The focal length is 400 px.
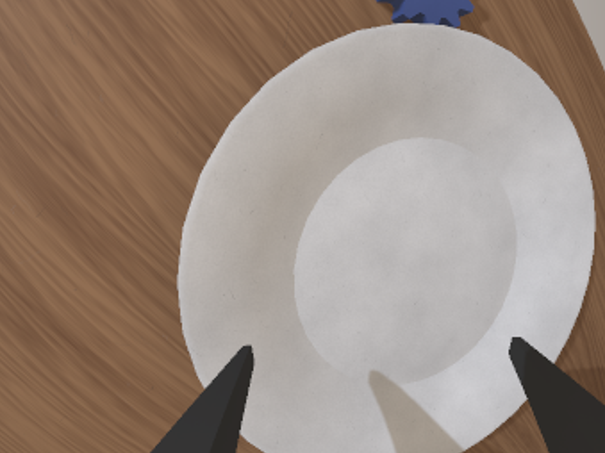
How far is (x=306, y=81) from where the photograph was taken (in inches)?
4.90

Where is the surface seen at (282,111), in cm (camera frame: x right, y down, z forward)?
(-0.7, -3.7, 12.6)

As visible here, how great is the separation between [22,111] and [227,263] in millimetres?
96

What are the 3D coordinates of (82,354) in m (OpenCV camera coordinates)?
(-0.089, 0.048, 0.139)

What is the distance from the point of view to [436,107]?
0.150 m

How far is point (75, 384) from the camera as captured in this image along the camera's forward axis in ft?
0.460

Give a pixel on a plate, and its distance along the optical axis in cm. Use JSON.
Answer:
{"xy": [388, 248], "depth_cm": 16.1}

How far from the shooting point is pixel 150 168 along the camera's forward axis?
0.136 meters

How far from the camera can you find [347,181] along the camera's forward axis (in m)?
0.152

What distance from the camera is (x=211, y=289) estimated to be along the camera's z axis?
0.130 m

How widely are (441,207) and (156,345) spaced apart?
0.427 ft

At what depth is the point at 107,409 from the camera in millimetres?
145

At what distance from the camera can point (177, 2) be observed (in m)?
0.127
